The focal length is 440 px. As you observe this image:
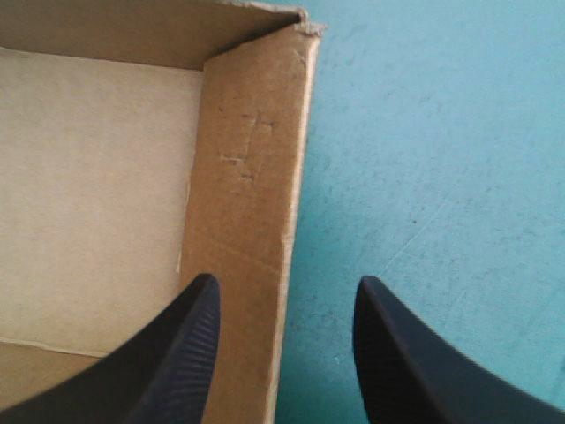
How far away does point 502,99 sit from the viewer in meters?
0.25

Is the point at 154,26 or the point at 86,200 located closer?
the point at 154,26

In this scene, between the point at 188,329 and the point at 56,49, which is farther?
the point at 56,49

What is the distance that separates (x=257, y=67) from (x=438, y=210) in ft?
0.46

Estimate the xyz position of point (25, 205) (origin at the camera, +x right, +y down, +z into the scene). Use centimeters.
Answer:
(-14.8, 0.8, 25.4)

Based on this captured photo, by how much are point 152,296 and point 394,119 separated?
6.92 inches

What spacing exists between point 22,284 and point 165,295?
85 mm

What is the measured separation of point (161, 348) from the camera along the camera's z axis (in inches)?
3.21

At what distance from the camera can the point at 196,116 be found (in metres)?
0.25

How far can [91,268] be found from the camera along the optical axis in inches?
10.15

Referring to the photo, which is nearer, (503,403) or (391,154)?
(503,403)

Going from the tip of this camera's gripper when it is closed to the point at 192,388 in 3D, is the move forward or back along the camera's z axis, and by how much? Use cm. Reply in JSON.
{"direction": "back", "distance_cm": 2.9}

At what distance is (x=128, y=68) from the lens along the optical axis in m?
0.25

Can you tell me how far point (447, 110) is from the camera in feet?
0.84

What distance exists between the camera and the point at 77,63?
0.825ft

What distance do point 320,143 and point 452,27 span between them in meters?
0.10

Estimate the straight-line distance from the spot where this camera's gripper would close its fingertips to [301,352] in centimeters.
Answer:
14.7

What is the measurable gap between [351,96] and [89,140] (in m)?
0.15

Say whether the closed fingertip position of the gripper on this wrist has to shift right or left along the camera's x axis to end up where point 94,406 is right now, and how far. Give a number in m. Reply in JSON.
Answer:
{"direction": "left", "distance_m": 0.028}

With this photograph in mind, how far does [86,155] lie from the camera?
25.2 centimetres

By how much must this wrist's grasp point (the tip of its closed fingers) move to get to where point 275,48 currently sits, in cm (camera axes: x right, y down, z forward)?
(-0.4, -8.7, 4.5)

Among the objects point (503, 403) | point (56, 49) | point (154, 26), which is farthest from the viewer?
point (56, 49)

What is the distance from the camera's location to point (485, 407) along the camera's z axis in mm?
64

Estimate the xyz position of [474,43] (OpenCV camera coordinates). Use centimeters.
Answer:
(11.2, -8.6, 25.5)

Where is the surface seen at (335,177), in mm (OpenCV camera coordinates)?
(32, -8, 257)

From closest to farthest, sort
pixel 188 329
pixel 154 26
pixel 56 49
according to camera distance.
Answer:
pixel 188 329 < pixel 154 26 < pixel 56 49

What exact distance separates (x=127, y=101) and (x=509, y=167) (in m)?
0.22
